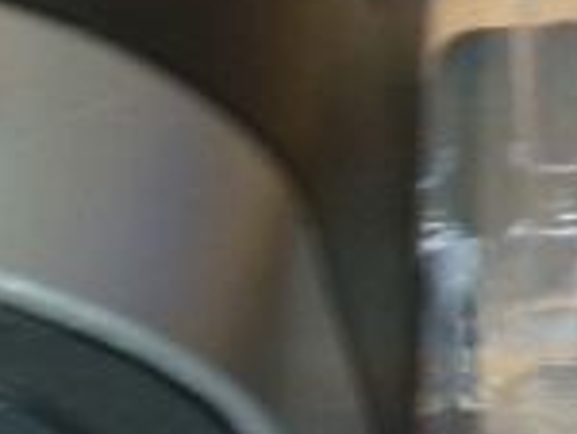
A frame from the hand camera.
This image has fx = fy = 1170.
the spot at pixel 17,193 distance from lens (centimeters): 12.4
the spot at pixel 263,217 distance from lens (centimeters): 15.2
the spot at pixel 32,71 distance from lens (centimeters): 13.0
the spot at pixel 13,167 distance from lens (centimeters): 12.5
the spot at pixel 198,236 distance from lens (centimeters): 14.0
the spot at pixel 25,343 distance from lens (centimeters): 13.2
